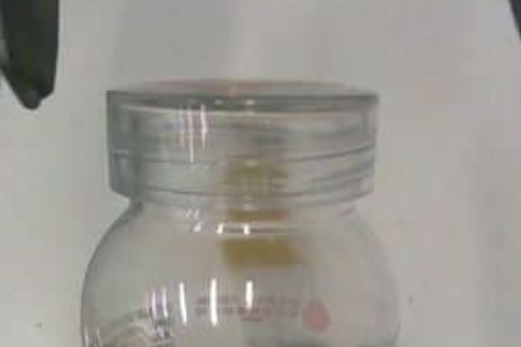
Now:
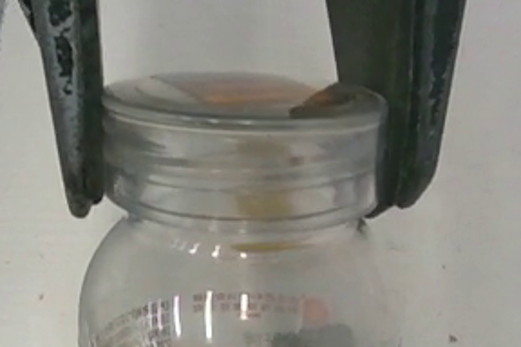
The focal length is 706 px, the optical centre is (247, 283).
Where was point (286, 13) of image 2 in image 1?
[266, 68]
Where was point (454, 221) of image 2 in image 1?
[420, 258]
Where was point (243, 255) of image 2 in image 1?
moved
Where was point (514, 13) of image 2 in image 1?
[470, 73]
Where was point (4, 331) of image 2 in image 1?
out of view
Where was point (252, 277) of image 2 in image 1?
moved
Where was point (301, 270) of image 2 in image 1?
moved
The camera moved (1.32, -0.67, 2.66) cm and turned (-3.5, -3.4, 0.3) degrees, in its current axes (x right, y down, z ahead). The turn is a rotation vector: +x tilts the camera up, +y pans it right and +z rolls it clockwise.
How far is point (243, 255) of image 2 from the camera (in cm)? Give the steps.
Match in image 1: it moved, so can't triangulate
Estimated depth ≈ 9.0 cm
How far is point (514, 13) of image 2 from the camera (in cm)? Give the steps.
Match in image 1: (470, 73)
Lens distortion: small
With the camera's turn undone = (470, 73) rotated by (3.5, 3.4, -0.3) degrees = (521, 19)
Shift in x = 521 - 514 = 7 px, too small to triangulate
Estimated depth ≈ 38.0 cm
